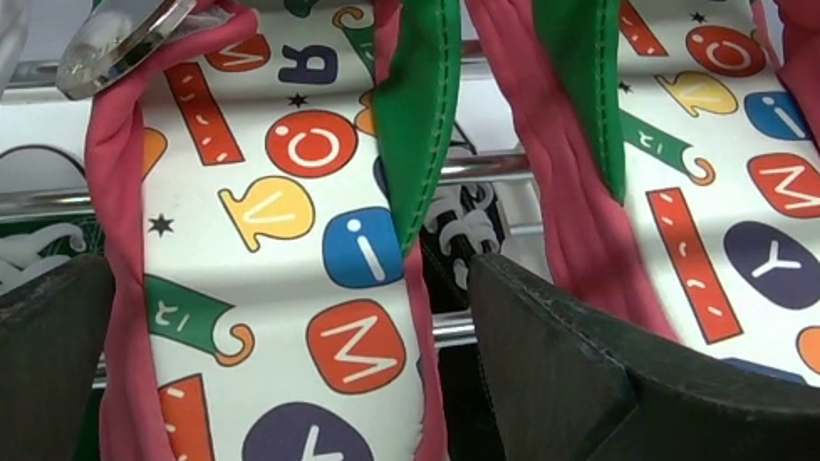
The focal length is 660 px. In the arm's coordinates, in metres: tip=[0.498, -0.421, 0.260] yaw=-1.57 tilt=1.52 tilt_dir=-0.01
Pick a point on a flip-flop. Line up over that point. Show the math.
Flip-flop: pixel (274, 419)
Going straight down, the gripper lands at: (287, 276)
Error right in the image ≈ -0.002 m
Error up in the image ≈ -0.032 m
Image right, in the arm's axes = (cos(yaw), sin(yaw)) = (cos(-1.57), sin(-1.57)) = (0.001, -1.000)
Image up, in the arm's axes = (-sin(yaw), cos(yaw)) = (1.000, 0.001)
Move = error right × image right + error up × image up = -0.002 × (0.001, -1.000) + (-0.032) × (1.000, 0.001) = (-0.032, 0.002) m
Target = tip + move = (0.498, -0.421) + (-0.032, 0.002) = (0.466, -0.419) m
Distance to move = √((-0.032)² + 0.002²) = 0.032 m
Lined up already (within 0.02 m)? 0.032 ≥ 0.02, so no
